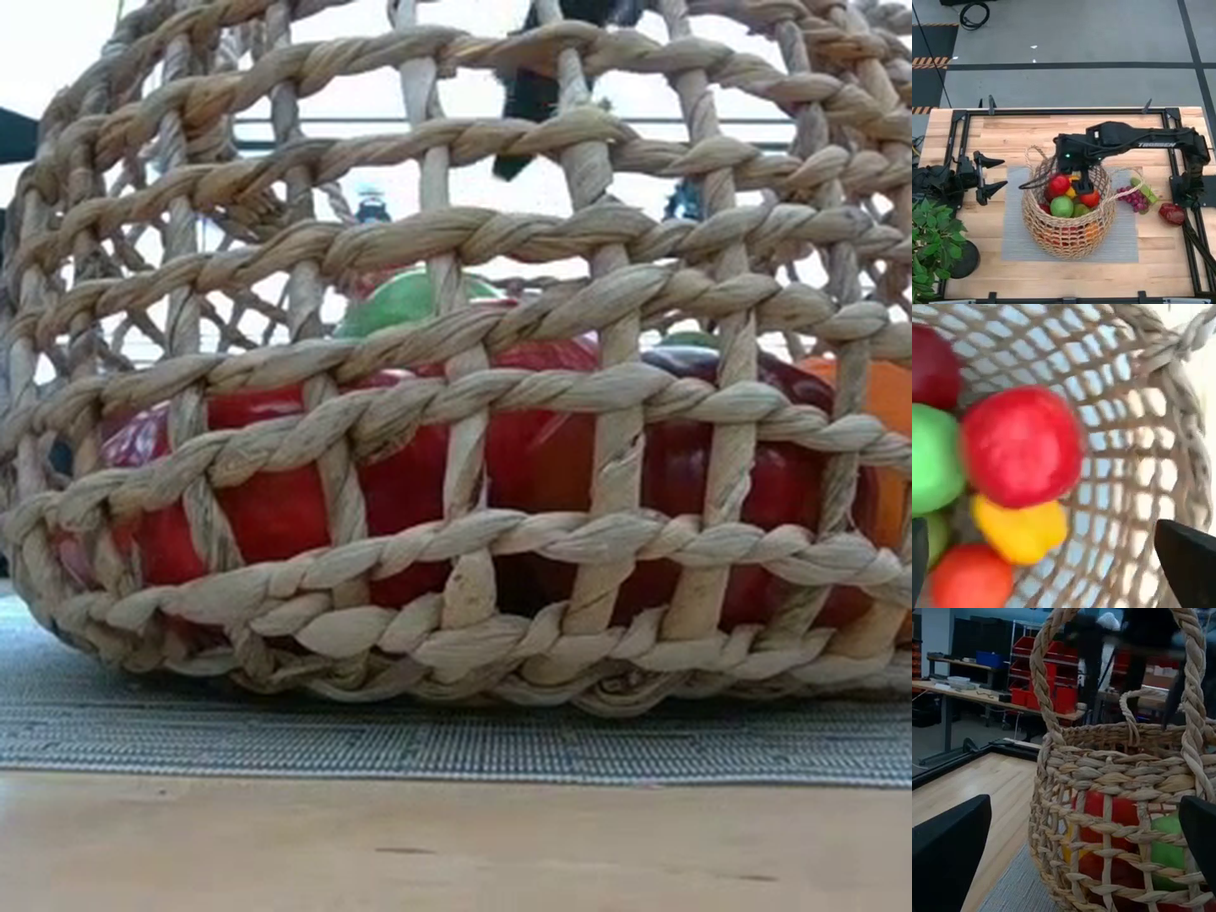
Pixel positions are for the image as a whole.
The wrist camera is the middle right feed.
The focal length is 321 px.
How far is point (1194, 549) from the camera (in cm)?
8.6
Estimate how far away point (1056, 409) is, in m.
0.192
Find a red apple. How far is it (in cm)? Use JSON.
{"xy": [1021, 445], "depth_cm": 18.5}
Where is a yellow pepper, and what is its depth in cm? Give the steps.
Position in the image: (1019, 528)
Opposite edges: (978, 528), (1066, 535)
Apparent size = sqrt((1066 - 978)**2 + (535 - 528)**2) = 88 px
True size ~ 6.9 cm
Distance = focal length * true size / apparent size = 321 * 6.9 / 88 = 25.2 cm
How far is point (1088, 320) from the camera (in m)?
0.196
